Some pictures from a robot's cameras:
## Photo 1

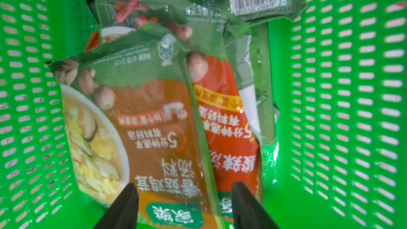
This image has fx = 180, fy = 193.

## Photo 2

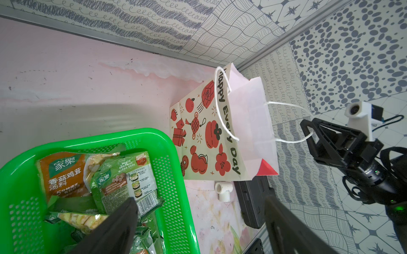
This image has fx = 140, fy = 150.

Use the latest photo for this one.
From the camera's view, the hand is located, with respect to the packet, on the right.
